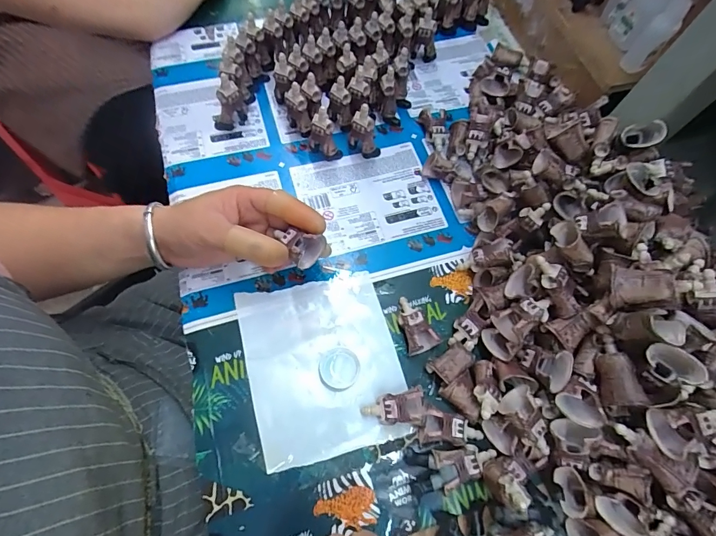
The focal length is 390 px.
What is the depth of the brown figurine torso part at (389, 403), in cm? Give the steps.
Endpoints: (362, 414), (424, 399)
Real span ≈ 5.0 cm
Apparent span = √((424 - 362)² + (414 - 399)²) = 64 px
Distance from the camera = focal length · real span / apparent span = 390 · 5.0 / 64 = 30.5 cm
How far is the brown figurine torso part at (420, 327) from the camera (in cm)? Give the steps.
Endpoints: (404, 297), (421, 353)
Real span ≈ 5.1 cm
Apparent span = √((421 - 404)² + (353 - 297)²) = 59 px
Distance from the camera = focal length · real span / apparent span = 390 · 5.1 / 59 = 33.7 cm
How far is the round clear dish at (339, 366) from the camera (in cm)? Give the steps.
Endpoints: (339, 347), (339, 391)
Real span ≈ 3.6 cm
Apparent span = 391 - 347 = 44 px
Distance from the camera = focal length · real span / apparent span = 390 · 3.6 / 44 = 31.9 cm
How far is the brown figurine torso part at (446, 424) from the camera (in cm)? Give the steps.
Endpoints: (417, 432), (483, 435)
Real span ≈ 5.1 cm
Apparent span = √((483 - 417)² + (435 - 432)²) = 66 px
Distance from the camera = focal length · real span / apparent span = 390 · 5.1 / 66 = 30.1 cm
